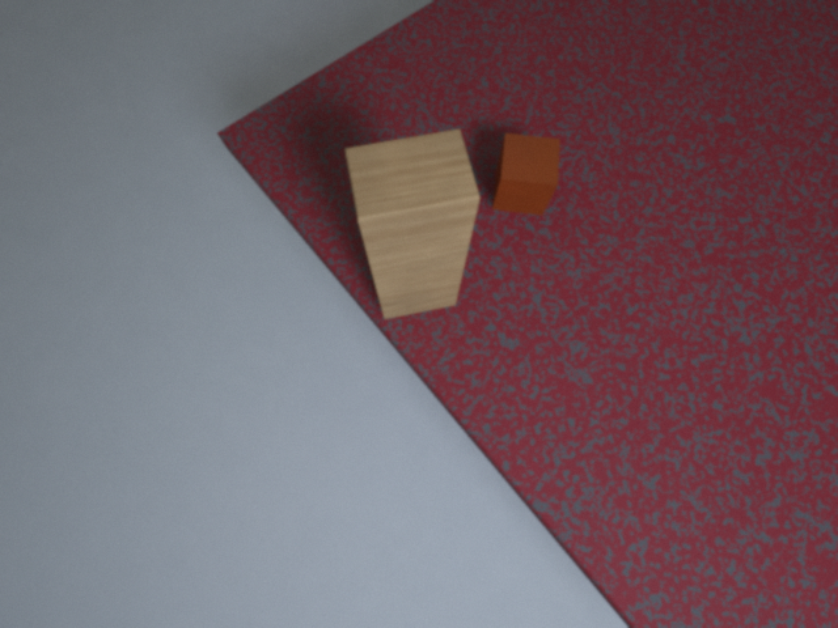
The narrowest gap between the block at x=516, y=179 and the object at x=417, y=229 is 0.081 m.
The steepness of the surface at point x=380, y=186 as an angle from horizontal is 0 deg.
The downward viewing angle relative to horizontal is 72 deg.
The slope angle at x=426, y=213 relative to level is 89 deg.
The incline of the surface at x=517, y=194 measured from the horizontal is 90 deg.
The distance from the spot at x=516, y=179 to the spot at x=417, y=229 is 0.188 m.
